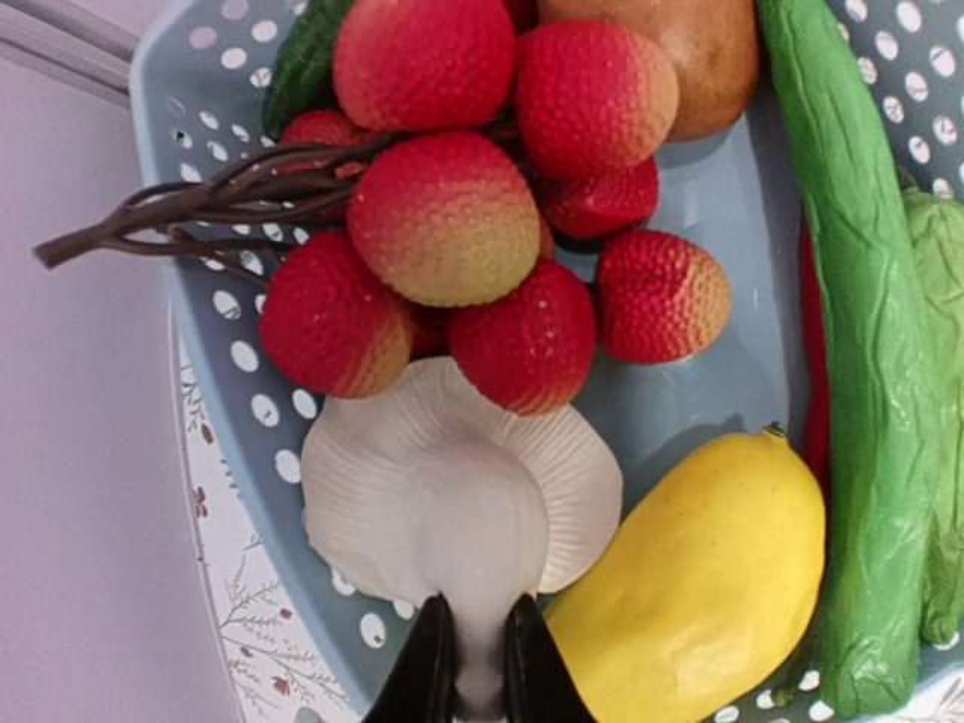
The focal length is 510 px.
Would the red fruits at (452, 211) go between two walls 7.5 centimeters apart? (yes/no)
yes
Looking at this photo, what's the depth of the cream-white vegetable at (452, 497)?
10.3 centimeters
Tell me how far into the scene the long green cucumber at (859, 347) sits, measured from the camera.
9.8 centimeters
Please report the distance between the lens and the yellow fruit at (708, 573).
9.7 centimeters
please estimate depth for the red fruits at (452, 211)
9.4 centimeters
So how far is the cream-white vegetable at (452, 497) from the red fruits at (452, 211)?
5.7 centimeters
